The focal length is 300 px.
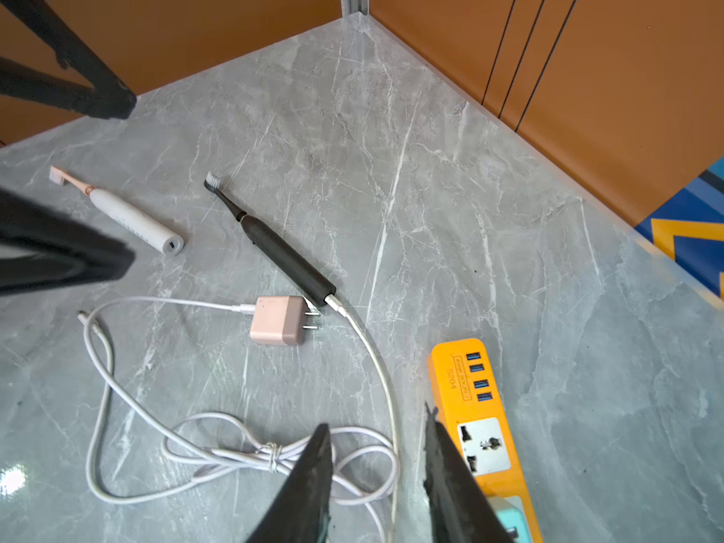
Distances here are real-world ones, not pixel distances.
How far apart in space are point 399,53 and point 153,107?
0.40 meters

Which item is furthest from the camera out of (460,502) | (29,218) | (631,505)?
(631,505)

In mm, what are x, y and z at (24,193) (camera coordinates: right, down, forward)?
(-427, -92, 413)

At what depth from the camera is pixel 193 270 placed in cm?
35.0

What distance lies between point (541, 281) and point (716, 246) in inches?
7.56

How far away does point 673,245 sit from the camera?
0.34 meters

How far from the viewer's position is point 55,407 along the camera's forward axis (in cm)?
29.7

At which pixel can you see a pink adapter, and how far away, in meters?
(275, 320), 0.292 meters

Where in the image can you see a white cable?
[379, 367]

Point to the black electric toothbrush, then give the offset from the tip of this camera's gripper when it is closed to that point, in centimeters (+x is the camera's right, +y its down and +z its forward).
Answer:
[284, 259], offset (-8.8, -6.1, 23.2)

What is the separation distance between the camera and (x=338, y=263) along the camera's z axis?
1.131 ft

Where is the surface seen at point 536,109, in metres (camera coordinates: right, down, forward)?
(0.243, -0.210, 0.403)

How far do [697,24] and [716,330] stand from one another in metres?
0.27

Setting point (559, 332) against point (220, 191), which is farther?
point (220, 191)

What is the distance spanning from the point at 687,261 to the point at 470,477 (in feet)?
1.48

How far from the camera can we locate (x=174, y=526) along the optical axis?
0.830 ft

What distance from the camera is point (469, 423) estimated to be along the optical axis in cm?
24.2

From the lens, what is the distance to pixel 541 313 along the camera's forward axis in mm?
307

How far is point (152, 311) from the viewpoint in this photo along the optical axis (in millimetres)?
332

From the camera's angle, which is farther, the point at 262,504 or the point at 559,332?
the point at 559,332
